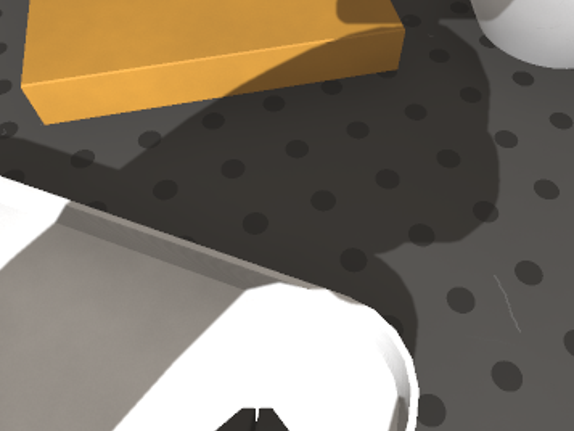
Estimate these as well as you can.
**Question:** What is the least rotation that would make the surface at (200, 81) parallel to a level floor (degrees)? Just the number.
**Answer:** 90

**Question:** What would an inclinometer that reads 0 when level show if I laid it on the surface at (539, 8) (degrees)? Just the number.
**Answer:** 71

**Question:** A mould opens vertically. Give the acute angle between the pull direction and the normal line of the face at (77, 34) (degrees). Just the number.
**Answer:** 0

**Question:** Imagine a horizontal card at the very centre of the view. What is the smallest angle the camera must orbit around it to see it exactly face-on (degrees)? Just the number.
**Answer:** 32

